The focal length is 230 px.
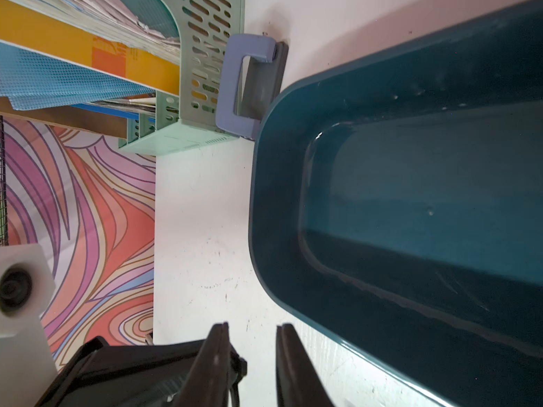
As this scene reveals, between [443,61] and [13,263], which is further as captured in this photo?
[443,61]

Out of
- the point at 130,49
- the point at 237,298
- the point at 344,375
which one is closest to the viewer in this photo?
the point at 344,375

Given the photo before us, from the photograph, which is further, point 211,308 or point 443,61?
point 211,308

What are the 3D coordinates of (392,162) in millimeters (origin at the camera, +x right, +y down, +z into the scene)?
(96, -31, 194)

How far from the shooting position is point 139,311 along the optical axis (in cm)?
62.4

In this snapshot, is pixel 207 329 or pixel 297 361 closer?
pixel 297 361

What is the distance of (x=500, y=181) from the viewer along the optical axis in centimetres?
15.2

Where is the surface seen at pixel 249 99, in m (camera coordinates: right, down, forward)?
(-0.029, -0.123, 0.293)

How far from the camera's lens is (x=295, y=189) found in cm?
24.9

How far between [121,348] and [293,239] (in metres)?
0.17

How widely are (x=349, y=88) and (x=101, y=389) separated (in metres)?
0.22

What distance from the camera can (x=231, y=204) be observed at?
1.158ft

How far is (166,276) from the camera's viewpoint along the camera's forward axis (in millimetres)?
532

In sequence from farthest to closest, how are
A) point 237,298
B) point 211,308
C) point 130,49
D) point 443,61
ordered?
point 211,308
point 237,298
point 130,49
point 443,61

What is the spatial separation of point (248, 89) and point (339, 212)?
7.13 inches

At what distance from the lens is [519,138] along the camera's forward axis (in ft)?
0.48

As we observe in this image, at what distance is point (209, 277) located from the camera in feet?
1.30

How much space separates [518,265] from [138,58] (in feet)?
1.21

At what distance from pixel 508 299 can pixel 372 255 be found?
0.08 meters

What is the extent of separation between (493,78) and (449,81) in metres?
0.02

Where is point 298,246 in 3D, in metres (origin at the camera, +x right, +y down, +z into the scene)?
(0.028, 0.042, 0.250)

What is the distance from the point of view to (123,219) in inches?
22.80

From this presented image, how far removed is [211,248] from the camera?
39.2 centimetres
